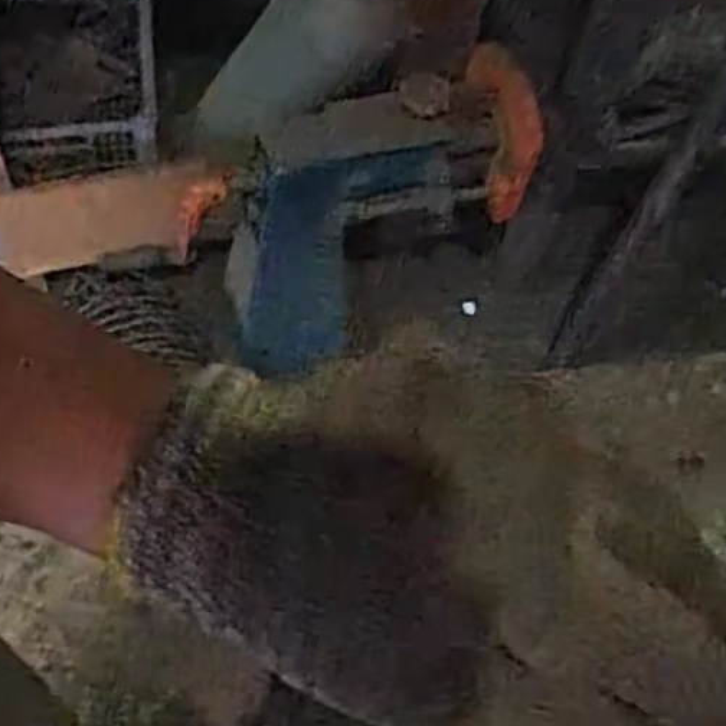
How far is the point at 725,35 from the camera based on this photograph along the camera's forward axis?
3.609 ft

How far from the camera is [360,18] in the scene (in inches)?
49.04

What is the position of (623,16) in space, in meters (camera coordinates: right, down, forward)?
(0.345, -0.461, 1.225)

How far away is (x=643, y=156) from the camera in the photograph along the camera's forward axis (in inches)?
51.05

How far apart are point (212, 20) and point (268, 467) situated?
1411mm

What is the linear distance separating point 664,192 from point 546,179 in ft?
0.546

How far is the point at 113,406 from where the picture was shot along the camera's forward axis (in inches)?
10.72

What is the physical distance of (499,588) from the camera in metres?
0.225

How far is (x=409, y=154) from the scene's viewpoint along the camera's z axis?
1.152 metres

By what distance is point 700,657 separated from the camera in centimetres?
22.3

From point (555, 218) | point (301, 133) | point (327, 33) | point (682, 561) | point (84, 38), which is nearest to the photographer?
point (682, 561)

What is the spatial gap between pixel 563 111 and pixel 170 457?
113.7 centimetres

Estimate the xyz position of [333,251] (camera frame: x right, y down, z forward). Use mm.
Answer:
(-40, -151, 1244)

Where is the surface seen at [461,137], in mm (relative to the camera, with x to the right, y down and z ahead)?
(123, -281, 1145)

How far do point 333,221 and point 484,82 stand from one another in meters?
0.259

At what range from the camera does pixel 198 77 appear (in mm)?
1588

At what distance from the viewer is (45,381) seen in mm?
276

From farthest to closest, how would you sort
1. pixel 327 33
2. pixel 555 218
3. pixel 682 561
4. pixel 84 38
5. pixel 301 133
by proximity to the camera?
pixel 84 38, pixel 555 218, pixel 327 33, pixel 301 133, pixel 682 561

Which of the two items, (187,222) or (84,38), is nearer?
(187,222)

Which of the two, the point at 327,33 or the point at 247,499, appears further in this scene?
the point at 327,33

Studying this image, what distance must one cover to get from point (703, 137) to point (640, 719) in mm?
1162

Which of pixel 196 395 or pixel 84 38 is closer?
pixel 196 395

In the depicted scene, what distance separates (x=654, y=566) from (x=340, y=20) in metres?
1.157
